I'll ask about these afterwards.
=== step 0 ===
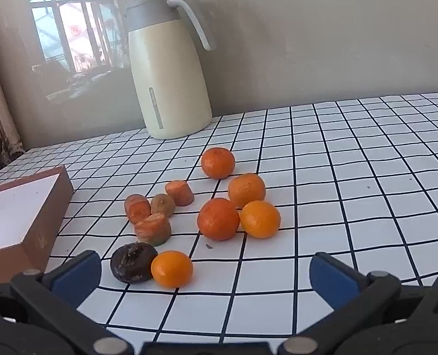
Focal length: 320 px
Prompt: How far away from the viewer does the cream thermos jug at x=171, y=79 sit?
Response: 55.1 centimeters

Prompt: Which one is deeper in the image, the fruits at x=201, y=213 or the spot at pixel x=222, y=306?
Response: the fruits at x=201, y=213

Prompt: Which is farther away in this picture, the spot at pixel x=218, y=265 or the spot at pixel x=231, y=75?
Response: the spot at pixel x=231, y=75

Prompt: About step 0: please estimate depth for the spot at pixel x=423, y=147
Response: 36.7 centimeters

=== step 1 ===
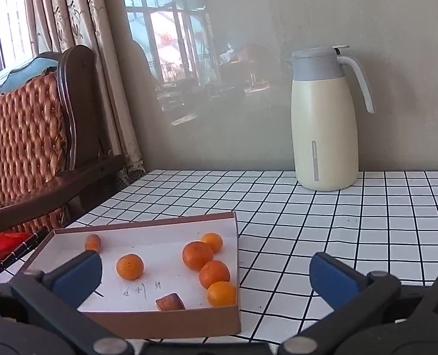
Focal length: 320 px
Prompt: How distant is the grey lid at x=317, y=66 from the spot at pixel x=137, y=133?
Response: 58.5 centimeters

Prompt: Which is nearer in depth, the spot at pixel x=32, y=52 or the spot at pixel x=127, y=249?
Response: the spot at pixel x=127, y=249

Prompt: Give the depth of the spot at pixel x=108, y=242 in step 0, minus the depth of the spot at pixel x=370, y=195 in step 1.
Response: -23.2 centimeters

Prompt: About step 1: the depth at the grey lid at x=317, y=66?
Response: 53.7 centimeters

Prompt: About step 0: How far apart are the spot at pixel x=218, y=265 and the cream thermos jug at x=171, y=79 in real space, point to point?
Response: 38.6 centimeters

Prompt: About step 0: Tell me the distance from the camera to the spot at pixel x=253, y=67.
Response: 63.9 centimeters

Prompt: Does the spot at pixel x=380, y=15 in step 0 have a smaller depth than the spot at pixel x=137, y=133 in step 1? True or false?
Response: true

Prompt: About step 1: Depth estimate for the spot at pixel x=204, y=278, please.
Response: 38.7 centimeters

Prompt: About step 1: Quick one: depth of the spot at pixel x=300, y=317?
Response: 33.0 centimeters

